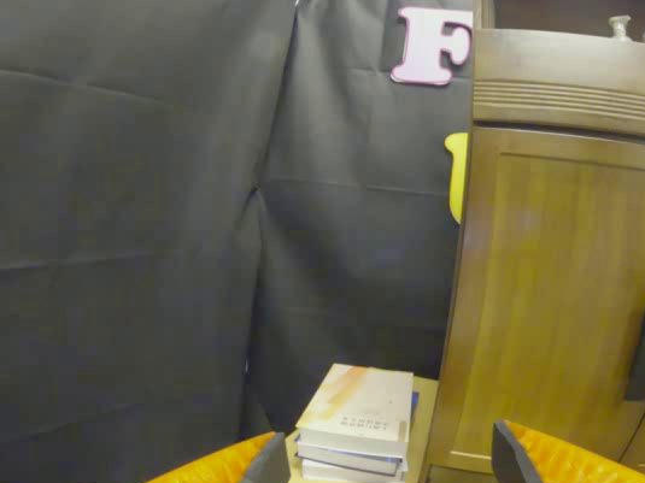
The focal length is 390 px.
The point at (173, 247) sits 885 mm from the camera.
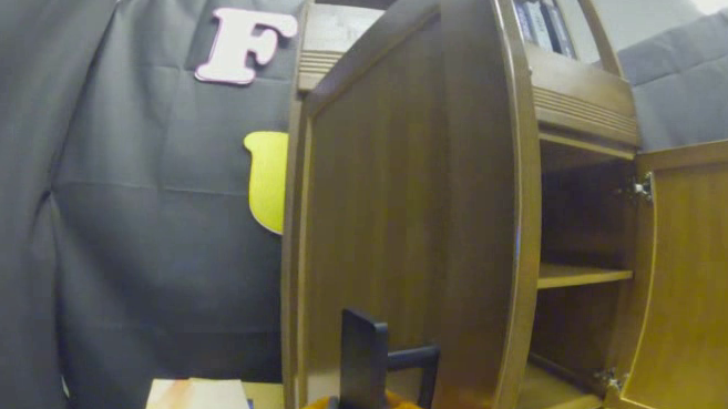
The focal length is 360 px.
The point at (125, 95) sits 757 mm from the camera.
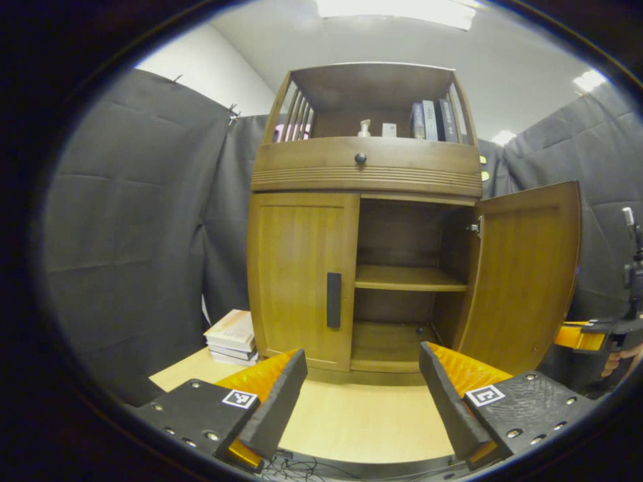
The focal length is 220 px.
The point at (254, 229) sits 537 mm from the camera.
